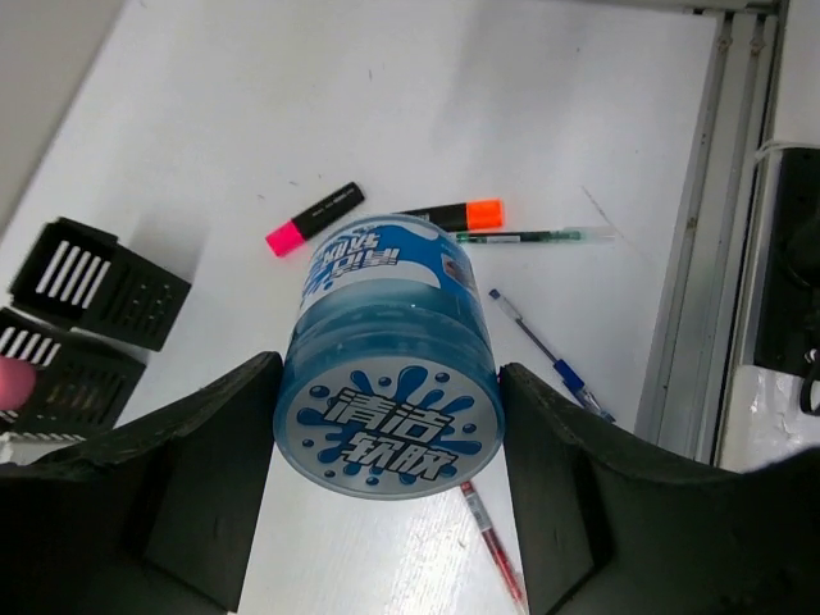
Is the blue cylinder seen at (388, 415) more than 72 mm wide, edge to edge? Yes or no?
no
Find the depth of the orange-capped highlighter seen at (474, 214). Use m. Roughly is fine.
Estimated at 0.46 m.
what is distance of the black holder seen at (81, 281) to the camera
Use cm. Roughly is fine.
I'd say 47 cm.
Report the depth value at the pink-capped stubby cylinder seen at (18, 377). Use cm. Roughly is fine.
39 cm.
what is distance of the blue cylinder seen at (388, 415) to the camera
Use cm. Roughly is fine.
Around 13 cm.
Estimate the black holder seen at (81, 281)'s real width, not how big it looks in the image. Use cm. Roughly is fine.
I'd say 7 cm.
